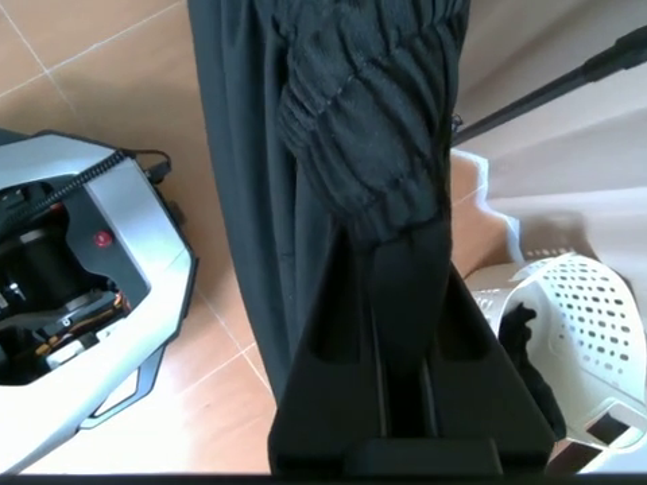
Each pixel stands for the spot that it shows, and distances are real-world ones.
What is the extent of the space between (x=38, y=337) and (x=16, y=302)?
0.438 feet

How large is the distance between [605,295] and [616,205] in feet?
1.04

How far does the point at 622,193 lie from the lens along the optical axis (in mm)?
730

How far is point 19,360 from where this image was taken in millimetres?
923

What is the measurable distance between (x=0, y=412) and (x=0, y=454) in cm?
7.7

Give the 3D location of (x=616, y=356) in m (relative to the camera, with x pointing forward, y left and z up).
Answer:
(1.010, -0.720, -0.279)

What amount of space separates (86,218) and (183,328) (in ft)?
1.28

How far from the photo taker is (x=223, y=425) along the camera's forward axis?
3.750 ft

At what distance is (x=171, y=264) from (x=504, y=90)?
79.3 cm

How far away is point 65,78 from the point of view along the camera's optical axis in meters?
1.04

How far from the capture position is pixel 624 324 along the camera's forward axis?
3.229 ft

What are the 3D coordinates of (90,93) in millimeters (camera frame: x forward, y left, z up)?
(1056, 549, 355)

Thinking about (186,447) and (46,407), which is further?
(186,447)

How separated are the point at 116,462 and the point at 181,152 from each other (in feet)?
2.57

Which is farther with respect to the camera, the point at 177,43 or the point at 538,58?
the point at 177,43

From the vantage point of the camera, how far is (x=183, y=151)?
1100 mm

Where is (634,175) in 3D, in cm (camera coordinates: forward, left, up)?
(69.2, -52.4, 11.3)

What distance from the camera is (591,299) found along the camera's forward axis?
1.06 m

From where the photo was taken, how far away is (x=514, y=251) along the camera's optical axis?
1.23m

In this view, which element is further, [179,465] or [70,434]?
[179,465]

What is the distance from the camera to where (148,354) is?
34.86 inches
